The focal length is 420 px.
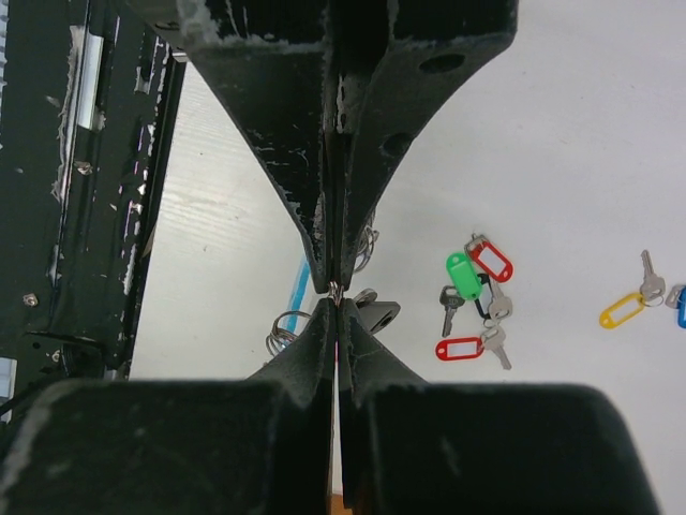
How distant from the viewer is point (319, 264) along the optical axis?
14.2 centimetres

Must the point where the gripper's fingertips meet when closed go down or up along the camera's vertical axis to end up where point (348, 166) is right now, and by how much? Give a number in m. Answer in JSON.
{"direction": "up", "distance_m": 0.040}

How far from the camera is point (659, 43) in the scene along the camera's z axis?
353 mm

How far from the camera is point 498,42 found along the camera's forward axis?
65 mm

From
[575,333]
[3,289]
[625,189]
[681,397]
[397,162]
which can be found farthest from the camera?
[681,397]

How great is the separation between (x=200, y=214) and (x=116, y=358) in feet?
0.523

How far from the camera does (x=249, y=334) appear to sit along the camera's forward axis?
0.390 meters

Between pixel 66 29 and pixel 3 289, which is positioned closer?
pixel 66 29

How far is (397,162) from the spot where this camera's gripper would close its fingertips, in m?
0.061

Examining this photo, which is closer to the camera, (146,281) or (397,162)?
(397,162)

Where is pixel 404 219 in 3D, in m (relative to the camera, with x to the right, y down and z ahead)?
(0.055, -0.035, 0.374)

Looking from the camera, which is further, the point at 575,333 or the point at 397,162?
the point at 575,333

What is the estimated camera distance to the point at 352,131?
0.095 metres

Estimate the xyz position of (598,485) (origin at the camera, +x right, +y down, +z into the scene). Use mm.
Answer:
(19, 16, 30)

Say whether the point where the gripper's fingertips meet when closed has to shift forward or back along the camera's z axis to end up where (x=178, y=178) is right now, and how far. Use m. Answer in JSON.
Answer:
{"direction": "forward", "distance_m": 0.200}

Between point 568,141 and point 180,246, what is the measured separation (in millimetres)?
354

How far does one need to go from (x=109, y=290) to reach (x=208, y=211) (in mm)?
113

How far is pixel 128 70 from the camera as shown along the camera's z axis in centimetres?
32.3

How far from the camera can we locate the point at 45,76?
0.318 meters

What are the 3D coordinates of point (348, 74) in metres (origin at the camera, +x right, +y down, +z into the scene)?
(0.001, -0.039, 0.089)

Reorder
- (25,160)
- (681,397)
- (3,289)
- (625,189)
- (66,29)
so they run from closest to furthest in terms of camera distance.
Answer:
(66,29)
(25,160)
(3,289)
(625,189)
(681,397)

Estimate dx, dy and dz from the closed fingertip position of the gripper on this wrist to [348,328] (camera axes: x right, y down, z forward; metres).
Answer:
(0.003, 0.002, -0.039)

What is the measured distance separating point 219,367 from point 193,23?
37.8 centimetres

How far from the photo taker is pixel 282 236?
36.9cm

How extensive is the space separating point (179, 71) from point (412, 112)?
1.000ft

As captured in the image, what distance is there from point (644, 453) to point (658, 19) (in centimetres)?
44.2

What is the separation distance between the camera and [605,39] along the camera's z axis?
13.71 inches
